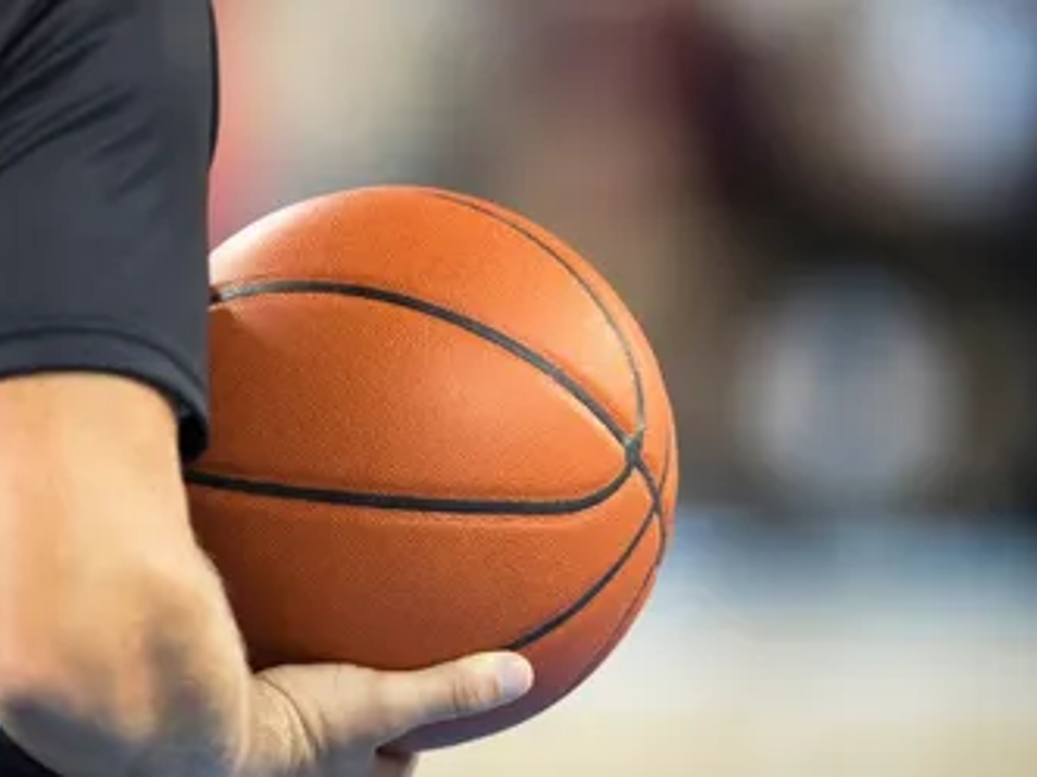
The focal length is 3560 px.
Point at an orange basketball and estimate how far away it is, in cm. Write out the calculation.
Pixel: (432, 444)
Endpoints: (288, 207), (570, 688)
Apparent size = sqrt((570 - 288)^2 + (688 - 207)^2) = 558 px
Physical size ≈ 23.7 cm
Distance from the camera = focal length * physical size / apparent size = 3560 * 23.7 / 558 = 151.2 cm
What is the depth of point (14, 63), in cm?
123.5
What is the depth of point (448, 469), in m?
1.50
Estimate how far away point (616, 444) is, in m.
1.59
